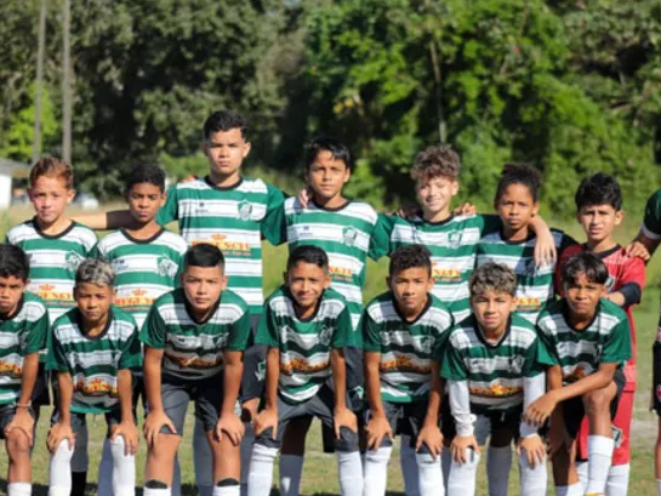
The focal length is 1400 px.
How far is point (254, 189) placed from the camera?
6955 millimetres

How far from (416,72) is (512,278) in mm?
28170

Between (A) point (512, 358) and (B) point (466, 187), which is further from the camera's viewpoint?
(B) point (466, 187)

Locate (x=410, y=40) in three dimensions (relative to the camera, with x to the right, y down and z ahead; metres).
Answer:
(1.91, -4.95, 33.63)

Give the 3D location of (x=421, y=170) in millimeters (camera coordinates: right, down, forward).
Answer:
(435, -373, 6771)

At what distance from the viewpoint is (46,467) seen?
8.54 metres

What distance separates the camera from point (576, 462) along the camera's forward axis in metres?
6.80

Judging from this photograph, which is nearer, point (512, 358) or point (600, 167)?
point (512, 358)

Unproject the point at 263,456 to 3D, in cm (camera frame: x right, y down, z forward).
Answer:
(-31, 96, 649)

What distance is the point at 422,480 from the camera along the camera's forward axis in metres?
6.50

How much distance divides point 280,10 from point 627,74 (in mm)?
13170

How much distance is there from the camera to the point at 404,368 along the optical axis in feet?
21.7

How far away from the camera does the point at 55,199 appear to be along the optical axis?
662 centimetres

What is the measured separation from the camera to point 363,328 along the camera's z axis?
6.50 m

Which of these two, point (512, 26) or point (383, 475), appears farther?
point (512, 26)

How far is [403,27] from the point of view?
3384cm

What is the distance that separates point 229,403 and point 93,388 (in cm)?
65

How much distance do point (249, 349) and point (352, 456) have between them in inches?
26.9

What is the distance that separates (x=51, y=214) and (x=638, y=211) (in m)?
30.0

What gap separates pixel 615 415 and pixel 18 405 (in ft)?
9.36

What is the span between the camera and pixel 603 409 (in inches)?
258
